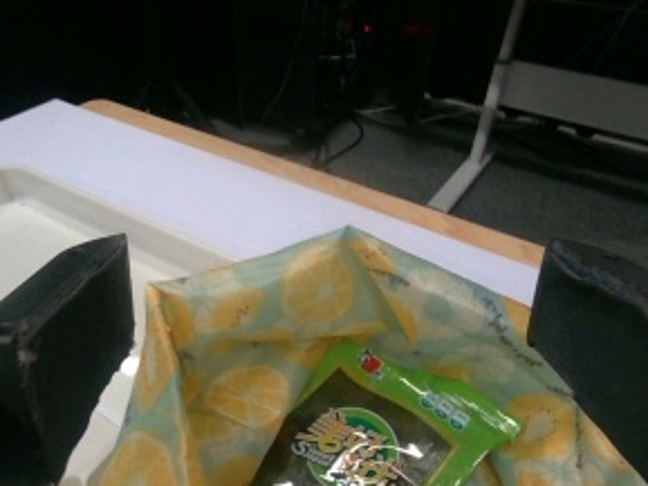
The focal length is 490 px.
1. Say whether the spot at column 442, row 296 is located less than 0.2 m from the camera that shot this. Yes or no?
No
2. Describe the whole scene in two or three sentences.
A shiny green and dark snack packet lies on or in a pale green wrap or bag printed with yellow citrus slices, between two black gripper fingers. Behind it are a white tray and a white surface with a wooden edge. The background is dark, with a grey floor, a metal stand leg and some cables.
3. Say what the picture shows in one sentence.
The picture shows a gripper's two black fingers on either side of a citrus-patterned wrap or bag with a green snack packet on or in it, beside a white tray on a table.
4. Looking at this photo, is the spot at column 153, row 207 or the spot at column 431, row 464 farther from where the picture was taken?
spot at column 153, row 207
5. Which one's further back, the packet near column 368, row 442 or the spot at column 413, row 101?
spot at column 413, row 101
